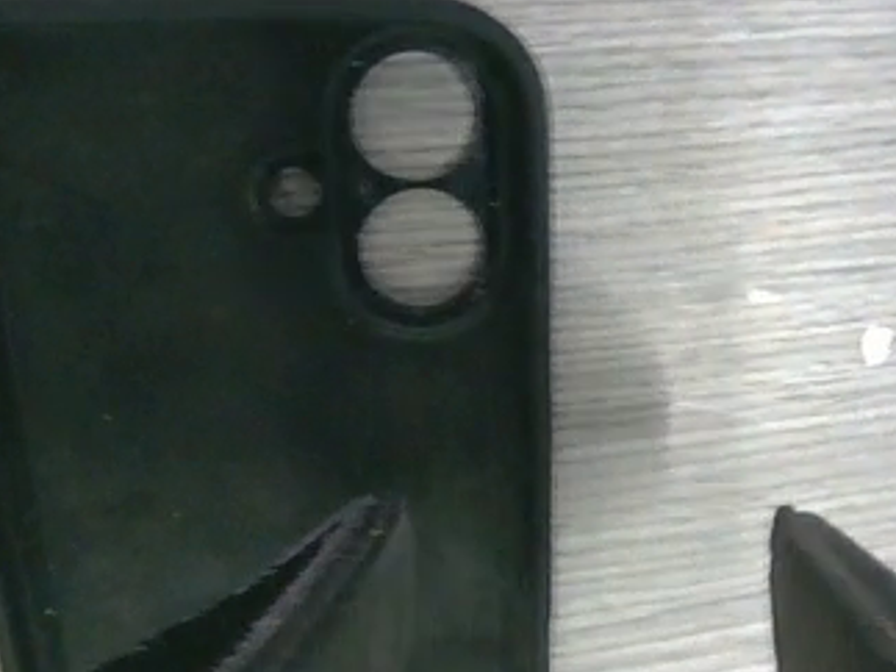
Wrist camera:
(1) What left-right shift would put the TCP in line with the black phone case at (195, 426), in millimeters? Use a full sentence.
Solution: I need to move sideways to line up with the black phone case at (195, 426), and the move is 53 millimeters left.
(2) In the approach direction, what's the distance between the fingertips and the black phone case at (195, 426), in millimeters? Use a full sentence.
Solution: The axial distance from the jaws to the black phone case at (195, 426) is 11 millimeters.
